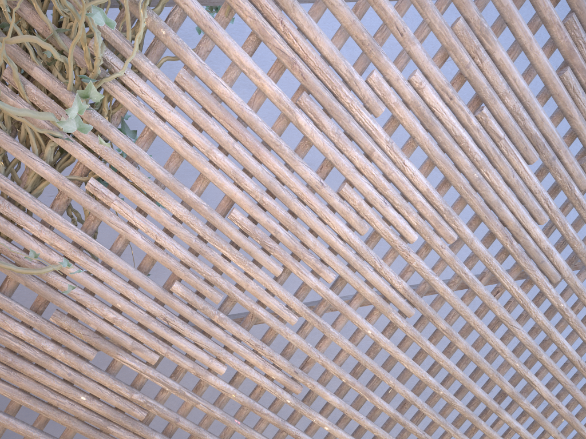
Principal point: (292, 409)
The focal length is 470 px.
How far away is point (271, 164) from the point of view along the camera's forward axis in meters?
1.17

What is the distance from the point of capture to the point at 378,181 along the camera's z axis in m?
1.26

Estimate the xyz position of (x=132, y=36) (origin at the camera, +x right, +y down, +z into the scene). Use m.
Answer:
(-0.35, -0.82, 1.04)

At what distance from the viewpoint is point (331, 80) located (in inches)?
44.8

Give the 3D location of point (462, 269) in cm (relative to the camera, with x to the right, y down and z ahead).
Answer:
(51, -42, 143)

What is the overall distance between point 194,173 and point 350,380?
154cm

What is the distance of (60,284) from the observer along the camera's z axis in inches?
45.1

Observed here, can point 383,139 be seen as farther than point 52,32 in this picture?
Yes

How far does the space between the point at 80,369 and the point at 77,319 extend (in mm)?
134

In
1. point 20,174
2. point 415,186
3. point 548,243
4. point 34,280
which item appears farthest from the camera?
point 20,174

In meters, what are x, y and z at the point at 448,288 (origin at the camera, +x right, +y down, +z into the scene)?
(0.48, -0.37, 1.45)

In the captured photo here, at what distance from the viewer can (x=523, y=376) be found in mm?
1662

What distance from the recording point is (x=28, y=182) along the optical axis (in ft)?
3.55

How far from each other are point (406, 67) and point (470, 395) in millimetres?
1885

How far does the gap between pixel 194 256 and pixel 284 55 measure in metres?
0.50

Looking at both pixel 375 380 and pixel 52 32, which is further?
pixel 375 380

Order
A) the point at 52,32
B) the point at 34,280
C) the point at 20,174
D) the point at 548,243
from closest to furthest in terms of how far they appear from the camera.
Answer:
1. the point at 52,32
2. the point at 34,280
3. the point at 548,243
4. the point at 20,174

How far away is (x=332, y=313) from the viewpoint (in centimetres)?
274

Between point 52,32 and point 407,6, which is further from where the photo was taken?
point 407,6

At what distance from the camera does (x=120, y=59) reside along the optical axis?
3.40 feet

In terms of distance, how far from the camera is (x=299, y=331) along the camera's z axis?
4.70ft

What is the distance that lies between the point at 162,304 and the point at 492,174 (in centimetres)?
100

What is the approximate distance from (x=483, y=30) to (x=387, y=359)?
2.93ft
